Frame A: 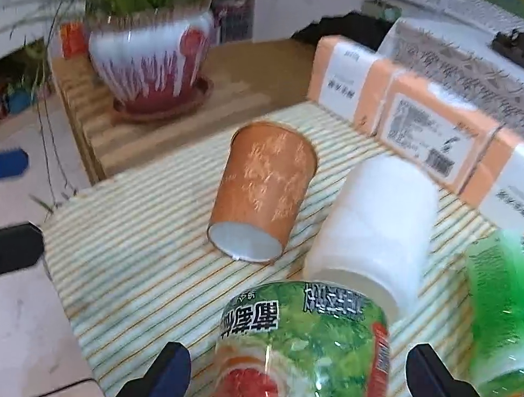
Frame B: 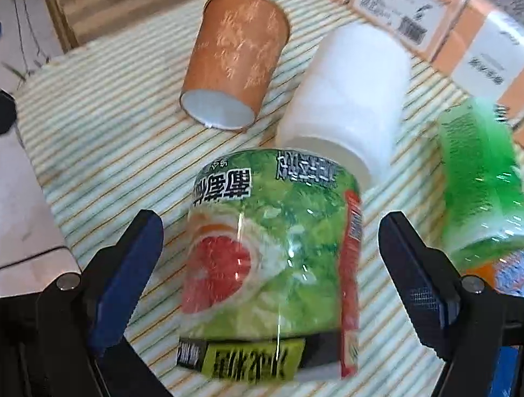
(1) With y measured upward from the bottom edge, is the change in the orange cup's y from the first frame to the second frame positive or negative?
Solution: positive
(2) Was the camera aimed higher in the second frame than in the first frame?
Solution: no
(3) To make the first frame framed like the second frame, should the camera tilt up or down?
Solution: down
